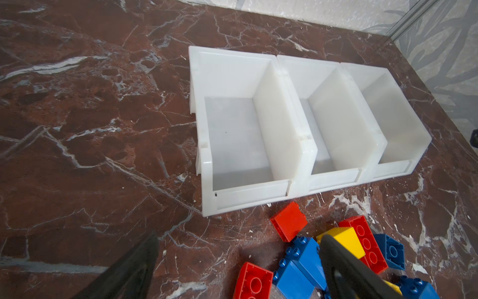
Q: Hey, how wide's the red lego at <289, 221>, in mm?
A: Approx. 41 mm.
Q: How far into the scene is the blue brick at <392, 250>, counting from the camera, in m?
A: Approx. 0.245 m.
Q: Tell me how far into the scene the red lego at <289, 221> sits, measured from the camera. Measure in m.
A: Approx. 0.220 m.
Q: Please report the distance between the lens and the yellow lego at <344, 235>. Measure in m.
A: Approx. 0.217 m.
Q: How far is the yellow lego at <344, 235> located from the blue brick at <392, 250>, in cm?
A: Approx. 9.9 cm.
